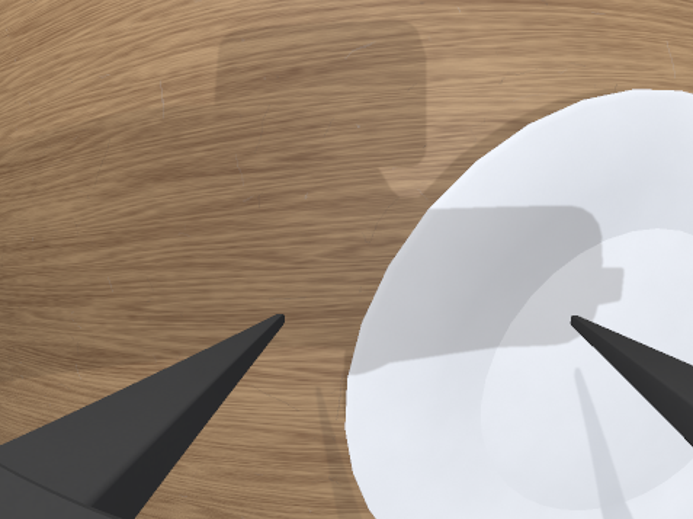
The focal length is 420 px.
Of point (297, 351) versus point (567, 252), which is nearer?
point (567, 252)

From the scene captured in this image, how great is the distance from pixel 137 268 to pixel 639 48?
0.244m

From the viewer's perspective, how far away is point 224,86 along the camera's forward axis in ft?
0.523

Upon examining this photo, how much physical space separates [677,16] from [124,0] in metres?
0.262

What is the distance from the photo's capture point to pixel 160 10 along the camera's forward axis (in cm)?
15.7

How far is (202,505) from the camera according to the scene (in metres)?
0.205

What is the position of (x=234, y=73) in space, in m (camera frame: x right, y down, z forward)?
(-0.048, -0.075, 0.158)

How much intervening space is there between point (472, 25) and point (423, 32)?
0.066ft

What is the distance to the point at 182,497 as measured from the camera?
206 mm

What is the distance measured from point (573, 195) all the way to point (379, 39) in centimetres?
9.5

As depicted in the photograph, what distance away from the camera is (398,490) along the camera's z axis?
0.163 m

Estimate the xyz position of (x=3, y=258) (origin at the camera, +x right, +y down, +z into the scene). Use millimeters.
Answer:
(-209, 4, 197)

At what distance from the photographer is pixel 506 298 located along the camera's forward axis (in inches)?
5.98

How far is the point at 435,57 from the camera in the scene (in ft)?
0.476

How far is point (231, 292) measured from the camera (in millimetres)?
175

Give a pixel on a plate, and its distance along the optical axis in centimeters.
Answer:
(503, 361), 15.9 centimeters
